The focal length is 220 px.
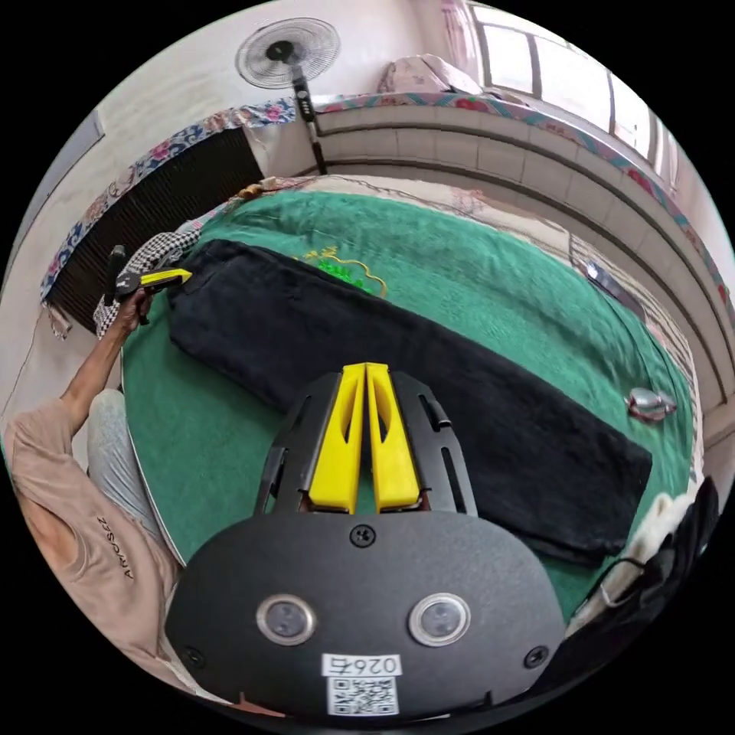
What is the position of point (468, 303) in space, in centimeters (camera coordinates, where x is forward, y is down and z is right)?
(26.5, -9.2, 13.3)

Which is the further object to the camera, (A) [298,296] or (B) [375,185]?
(B) [375,185]

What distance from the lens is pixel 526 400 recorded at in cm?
19.5

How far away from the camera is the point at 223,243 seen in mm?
431

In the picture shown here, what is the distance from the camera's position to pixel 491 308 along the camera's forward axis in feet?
0.848

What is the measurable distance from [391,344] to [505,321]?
0.157 metres

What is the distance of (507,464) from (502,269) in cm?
27.6

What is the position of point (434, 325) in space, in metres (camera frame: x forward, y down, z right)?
(0.250, -0.057, 0.078)

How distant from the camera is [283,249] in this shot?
403 mm

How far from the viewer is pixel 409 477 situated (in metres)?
0.065

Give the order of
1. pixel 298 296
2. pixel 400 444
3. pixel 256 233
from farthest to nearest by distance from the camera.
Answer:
pixel 256 233 > pixel 298 296 > pixel 400 444

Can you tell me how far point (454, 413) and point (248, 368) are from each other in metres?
0.265

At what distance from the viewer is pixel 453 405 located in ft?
0.677

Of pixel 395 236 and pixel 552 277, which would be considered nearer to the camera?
pixel 552 277

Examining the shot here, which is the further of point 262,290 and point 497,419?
point 262,290

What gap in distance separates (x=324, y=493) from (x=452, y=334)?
22.9 centimetres

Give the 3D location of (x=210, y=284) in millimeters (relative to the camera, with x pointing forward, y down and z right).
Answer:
(370, -189, -342)

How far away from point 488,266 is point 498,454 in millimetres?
271

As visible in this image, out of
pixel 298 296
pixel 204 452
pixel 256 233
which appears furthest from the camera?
pixel 256 233

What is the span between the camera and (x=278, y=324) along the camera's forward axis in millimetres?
296

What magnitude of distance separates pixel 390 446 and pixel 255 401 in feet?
0.769

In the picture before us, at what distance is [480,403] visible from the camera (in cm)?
20.1

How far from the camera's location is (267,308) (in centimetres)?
31.5
